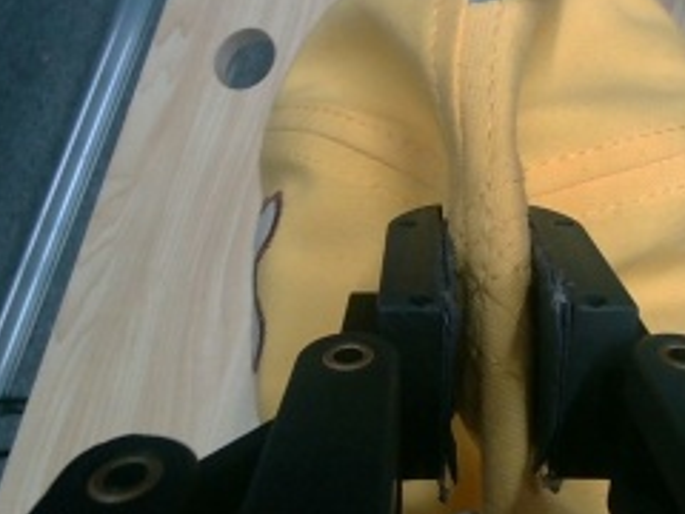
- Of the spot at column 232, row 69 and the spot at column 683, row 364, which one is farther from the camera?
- The spot at column 232, row 69.
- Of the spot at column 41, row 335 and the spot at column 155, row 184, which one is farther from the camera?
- The spot at column 41, row 335.
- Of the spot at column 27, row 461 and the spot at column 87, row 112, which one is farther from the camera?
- The spot at column 87, row 112.
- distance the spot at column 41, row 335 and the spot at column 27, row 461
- About 0.903 m.
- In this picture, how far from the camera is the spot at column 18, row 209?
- About 1.384 m.
